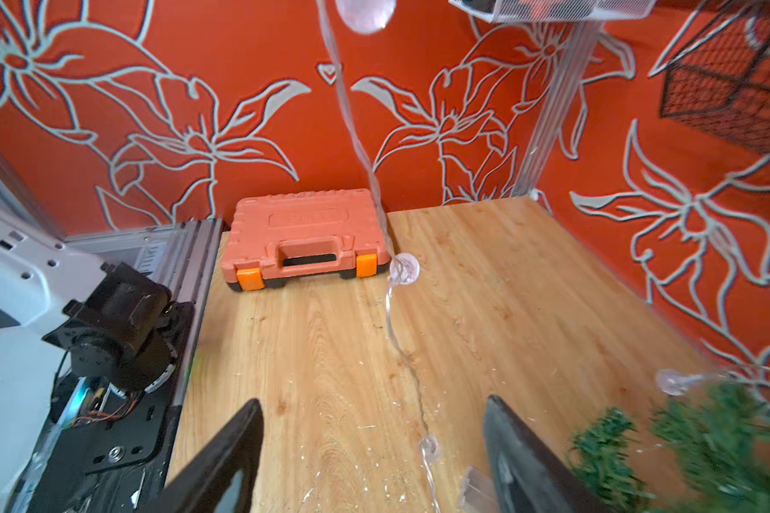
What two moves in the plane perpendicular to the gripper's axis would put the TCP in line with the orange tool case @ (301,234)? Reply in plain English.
Move the gripper 5.1in to the left and 4.6in down.
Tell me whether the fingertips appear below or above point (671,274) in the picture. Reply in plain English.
In the picture, the fingertips are below point (671,274).
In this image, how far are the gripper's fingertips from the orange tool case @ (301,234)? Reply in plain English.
The orange tool case is 16.9in away.
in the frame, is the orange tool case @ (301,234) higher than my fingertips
Yes.
